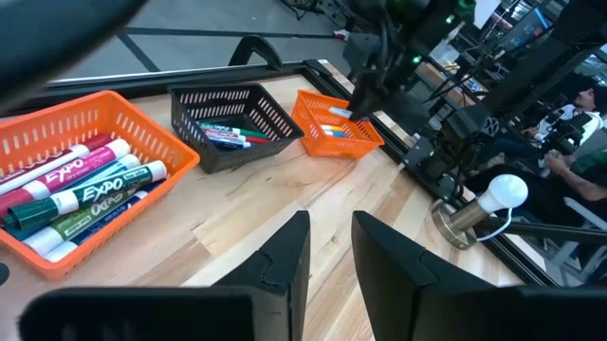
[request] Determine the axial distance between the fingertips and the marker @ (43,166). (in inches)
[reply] Approx. 5.6in.
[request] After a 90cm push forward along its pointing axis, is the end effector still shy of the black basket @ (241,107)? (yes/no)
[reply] No.
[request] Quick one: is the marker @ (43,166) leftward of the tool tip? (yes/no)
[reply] Yes.
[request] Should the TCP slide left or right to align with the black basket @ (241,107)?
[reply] From what I can see, left.
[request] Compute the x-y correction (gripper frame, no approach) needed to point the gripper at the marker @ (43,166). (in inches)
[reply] Move 9.0in left and 1.0in down.
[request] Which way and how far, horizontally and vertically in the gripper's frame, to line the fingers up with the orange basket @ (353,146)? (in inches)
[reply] It's 2.7in right and 3.2in down.
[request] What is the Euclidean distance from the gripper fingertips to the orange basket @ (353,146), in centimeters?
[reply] 42.5cm.
